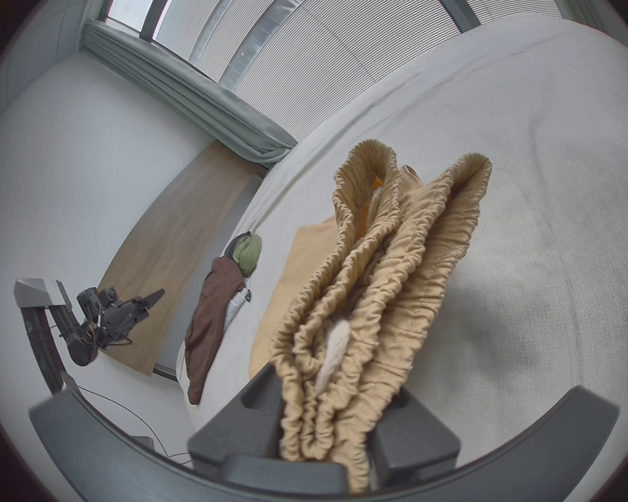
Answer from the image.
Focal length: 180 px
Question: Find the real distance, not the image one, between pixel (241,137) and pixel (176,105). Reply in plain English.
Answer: 56.0 cm or so.

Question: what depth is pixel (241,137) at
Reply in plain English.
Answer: It's roughly 108.1 cm from the lens.

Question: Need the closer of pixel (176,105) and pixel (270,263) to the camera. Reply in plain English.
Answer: It looks like pixel (270,263) is nearer.

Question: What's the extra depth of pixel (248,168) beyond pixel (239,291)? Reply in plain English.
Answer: Pixel (248,168) is farther by 80.4 cm.

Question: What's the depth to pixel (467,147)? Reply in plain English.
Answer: Roughly 14.8 cm from the viewpoint.

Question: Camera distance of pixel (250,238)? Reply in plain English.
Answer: Around 53.5 cm.

